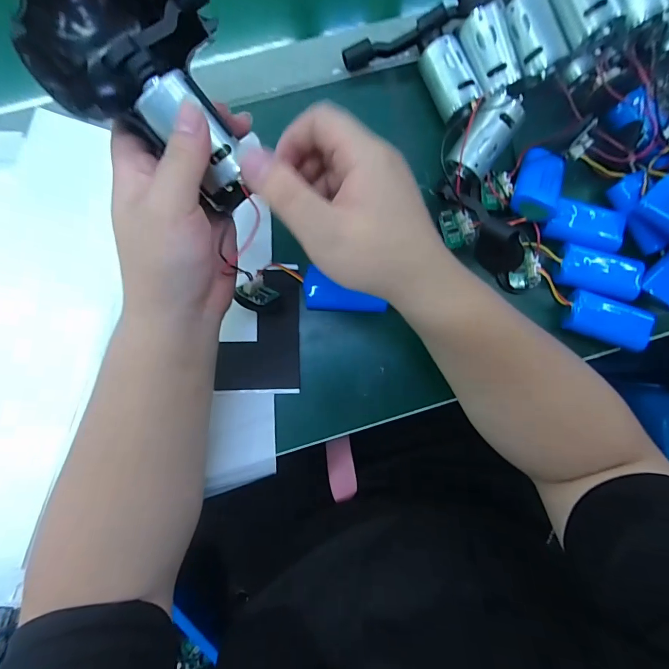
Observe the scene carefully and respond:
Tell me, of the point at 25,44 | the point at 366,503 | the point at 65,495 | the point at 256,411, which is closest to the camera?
the point at 25,44

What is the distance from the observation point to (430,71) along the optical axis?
0.31 metres

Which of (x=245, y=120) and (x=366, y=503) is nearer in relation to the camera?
(x=245, y=120)

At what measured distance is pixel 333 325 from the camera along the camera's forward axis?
1.039ft

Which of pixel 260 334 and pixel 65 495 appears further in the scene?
pixel 260 334

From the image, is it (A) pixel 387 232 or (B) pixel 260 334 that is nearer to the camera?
(A) pixel 387 232

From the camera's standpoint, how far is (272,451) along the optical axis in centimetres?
30.7

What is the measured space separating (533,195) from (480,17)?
0.14 metres

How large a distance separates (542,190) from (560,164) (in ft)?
0.15

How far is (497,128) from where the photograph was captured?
287mm

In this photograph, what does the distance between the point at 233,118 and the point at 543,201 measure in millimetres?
237

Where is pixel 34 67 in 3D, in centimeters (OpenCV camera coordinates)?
(-14.8, -13.2, 18.4)

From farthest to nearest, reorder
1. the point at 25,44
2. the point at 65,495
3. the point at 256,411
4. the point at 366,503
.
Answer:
the point at 366,503 → the point at 256,411 → the point at 65,495 → the point at 25,44

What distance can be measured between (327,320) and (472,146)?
0.18 m

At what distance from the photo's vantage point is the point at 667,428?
641 mm

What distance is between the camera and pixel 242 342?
30.5 centimetres

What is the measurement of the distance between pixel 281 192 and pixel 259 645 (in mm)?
285

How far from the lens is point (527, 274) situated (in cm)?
31.4

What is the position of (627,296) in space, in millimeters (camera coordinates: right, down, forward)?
(248, -32, 316)

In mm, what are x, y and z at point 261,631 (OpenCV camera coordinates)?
(-50, 206, 258)

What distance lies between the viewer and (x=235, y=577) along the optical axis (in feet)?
1.49

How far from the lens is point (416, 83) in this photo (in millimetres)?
323

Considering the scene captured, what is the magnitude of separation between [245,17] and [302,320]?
837 millimetres
